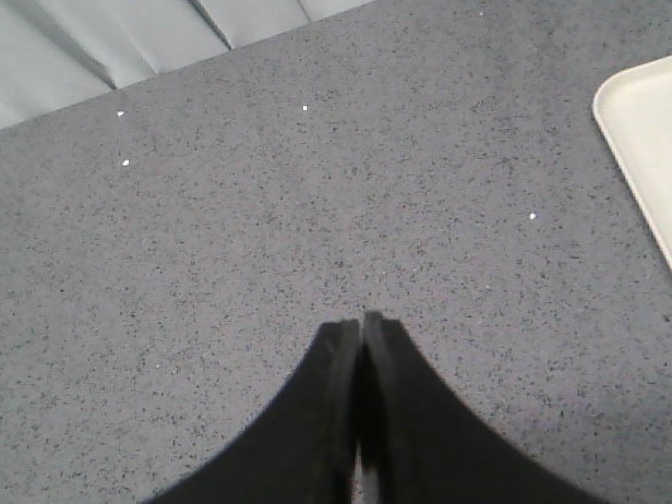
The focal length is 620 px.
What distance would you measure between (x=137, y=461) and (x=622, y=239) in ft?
1.18

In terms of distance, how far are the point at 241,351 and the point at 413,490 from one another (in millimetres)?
403

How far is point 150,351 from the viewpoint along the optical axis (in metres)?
0.49

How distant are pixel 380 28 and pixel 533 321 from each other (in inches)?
13.38

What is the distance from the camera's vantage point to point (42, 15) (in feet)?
2.00

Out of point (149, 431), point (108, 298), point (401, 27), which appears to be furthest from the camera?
point (401, 27)

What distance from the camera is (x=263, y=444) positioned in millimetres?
76

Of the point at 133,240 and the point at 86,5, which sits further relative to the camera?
the point at 86,5

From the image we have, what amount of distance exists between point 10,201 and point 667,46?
0.62m

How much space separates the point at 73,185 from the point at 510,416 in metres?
0.47

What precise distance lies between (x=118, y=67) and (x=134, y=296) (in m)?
0.28

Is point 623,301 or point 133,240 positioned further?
point 133,240

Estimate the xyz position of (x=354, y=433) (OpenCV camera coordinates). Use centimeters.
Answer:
(0.3, 2.9, 10.1)

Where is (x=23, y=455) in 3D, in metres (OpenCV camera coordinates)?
(-0.231, 0.150, 0.480)

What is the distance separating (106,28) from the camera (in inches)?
24.51

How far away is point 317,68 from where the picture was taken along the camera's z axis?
0.59 metres

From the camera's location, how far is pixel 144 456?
0.44 meters

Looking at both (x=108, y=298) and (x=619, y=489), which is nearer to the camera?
(x=619, y=489)

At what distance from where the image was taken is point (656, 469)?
1.087ft

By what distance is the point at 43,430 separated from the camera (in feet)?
1.59

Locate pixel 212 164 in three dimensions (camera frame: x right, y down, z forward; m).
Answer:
(-0.114, -0.081, 0.574)

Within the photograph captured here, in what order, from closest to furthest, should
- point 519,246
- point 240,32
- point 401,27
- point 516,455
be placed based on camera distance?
point 516,455, point 519,246, point 401,27, point 240,32

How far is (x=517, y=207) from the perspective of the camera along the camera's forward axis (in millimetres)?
441
